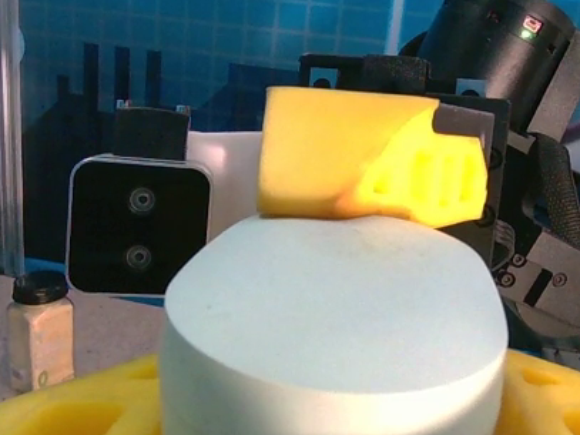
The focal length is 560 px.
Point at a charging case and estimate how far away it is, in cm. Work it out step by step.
Location: (331, 355)
Edges: (160, 366), (502, 366)
Span in the image = 502 - 160 = 342 px
Real span ≈ 3.8 cm
Depth = focal length · real span / span in the image = 560 · 3.8 / 342 = 6.2 cm
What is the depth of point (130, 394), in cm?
7.0
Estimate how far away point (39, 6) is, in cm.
69.3
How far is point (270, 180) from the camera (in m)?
0.090
